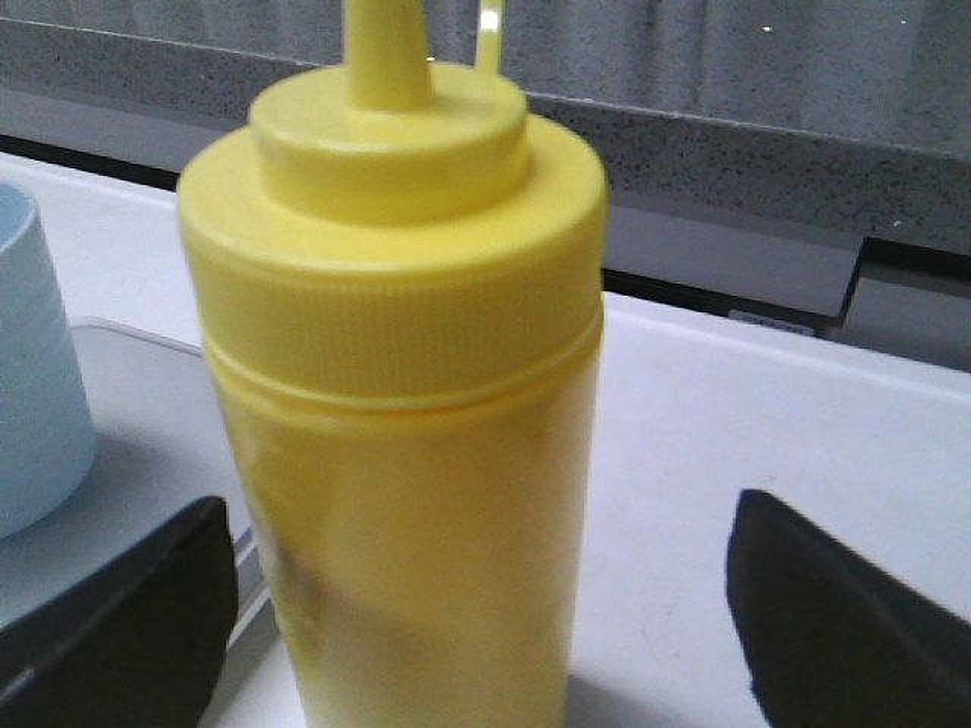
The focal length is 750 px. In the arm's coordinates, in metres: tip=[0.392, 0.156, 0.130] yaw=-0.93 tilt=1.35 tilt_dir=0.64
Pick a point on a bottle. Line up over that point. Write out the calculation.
Bottle: at (392, 238)
Spot straight below the gripper: (500, 551)
Gap right in the image ~ -0.012 m
Gap up in the image ~ 0.003 m
Image right, in the arm's axes = (cos(yaw), sin(yaw)) = (cos(-0.93), sin(-0.93)) = (0.598, -0.802)
Image up, in the arm's axes = (-sin(yaw), cos(yaw)) = (0.802, 0.598)
Move = gap right * image right + gap up * image up = -0.012 * (0.598, -0.802) + 0.003 * (0.802, 0.598) = (-0.005, 0.011) m
Target = tip + move = (0.392, 0.156) + (-0.005, 0.011) = (0.387, 0.167) m
Length of the move = sqrt((-0.005)**2 + 0.011**2) = 0.012 m
Lined up to begin with (within 0.02 m)? 0.012 < 0.02, so yes
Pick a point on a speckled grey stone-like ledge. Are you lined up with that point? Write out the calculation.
Speckled grey stone-like ledge: at (908, 196)
Spot straight below the gripper: (500, 551)
Gap right in the image ~ 0.165 m
Gap up in the image ~ 0.201 m
Image right, in the arm's axes = (cos(yaw), sin(yaw)) = (cos(-0.93), sin(-0.93)) = (0.598, -0.802)
Image up, in the arm's axes = (-sin(yaw), cos(yaw)) = (0.802, 0.598)
Move = gap right * image right + gap up * image up = 0.165 * (0.598, -0.802) + 0.201 * (0.802, 0.598) = (0.260, -0.012) m
Target = tip + move = (0.392, 0.156) + (0.260, -0.012) = (0.652, 0.144) m
Length of the move = sqrt(0.260**2 + (-0.012)**2) = 0.260 m
Lined up (within 0.02 m)? 0.260 >= 0.02, so no
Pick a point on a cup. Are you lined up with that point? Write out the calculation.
Cup: at (46, 417)
Spot straight below the gripper: (500, 551)
Gap right in the image ~ -0.119 m
Gap up in the image ~ 0.078 m
Image right, in the arm's axes = (cos(yaw), sin(yaw)) = (cos(-0.93), sin(-0.93)) = (0.598, -0.802)
Image up, in the arm's axes = (-sin(yaw), cos(yaw)) = (0.802, 0.598)
Move = gap right * image right + gap up * image up = -0.119 * (0.598, -0.802) + 0.078 * (0.802, 0.598) = (-0.009, 0.142) m
Target = tip + move = (0.392, 0.156) + (-0.009, 0.142) = (0.383, 0.298) m
Length of the move = sqrt((-0.009)**2 + 0.142**2) = 0.142 m
Lined up (within 0.02 m)? 0.142 >= 0.02, so no
